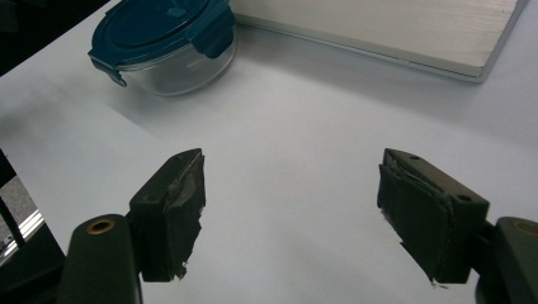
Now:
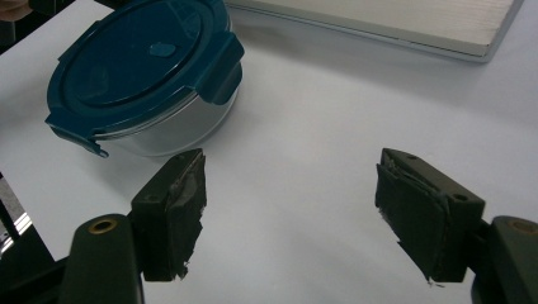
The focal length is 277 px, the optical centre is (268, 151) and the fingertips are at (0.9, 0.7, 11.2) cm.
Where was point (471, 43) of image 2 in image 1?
[466, 65]
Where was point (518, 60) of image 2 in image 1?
[511, 81]
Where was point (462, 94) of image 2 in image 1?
[458, 112]
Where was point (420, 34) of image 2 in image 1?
[419, 55]
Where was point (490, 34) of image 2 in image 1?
[484, 57]
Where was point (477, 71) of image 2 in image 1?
[472, 91]
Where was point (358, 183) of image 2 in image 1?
[356, 186]
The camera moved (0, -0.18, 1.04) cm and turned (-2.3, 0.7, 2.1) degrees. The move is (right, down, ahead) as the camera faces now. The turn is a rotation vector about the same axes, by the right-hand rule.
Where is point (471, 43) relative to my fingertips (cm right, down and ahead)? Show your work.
Same point in image 1: (466, 65)
Lens distortion: small
Corrected for the turn = (466, 65) rotated by (2.3, -0.7, -2.1) degrees = (460, 46)
Disparity in x = 460 - 471 = -11 px
Pixels from centre = 460 - 268 = 192 px
Depth = (focal length · move right - pixels from centre · move ahead) / disparity = (277 · 0 - 192 · 1.04) / (-11) = (0 - 199.68) / (-11) = -199.68 / (-11) = 18.2 cm
Right of the camera ≈ 13.5 cm
Down from the camera ≈ -7.2 cm
Offset = (right, down, depth) - fingertips = (13.5, -7.2, 18.2) - (0.9, 0.7, 11.2) = (12.6, -7.9, 7.0) cm
Between the fingers? no
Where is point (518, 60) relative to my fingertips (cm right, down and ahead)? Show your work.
Same point in image 1: (511, 81)
Lens distortion: small, but the point shifts too little to triangulate reliably
Depth by eye ≈ 19.1 cm
Right of the camera ≈ 17.4 cm
Down from the camera ≈ -6.4 cm
Offset = (right, down, depth) - fingertips = (17.4, -6.4, 19.1) - (0.9, 0.7, 11.2) = (16.5, -7.1, 7.9) cm
Between the fingers? no
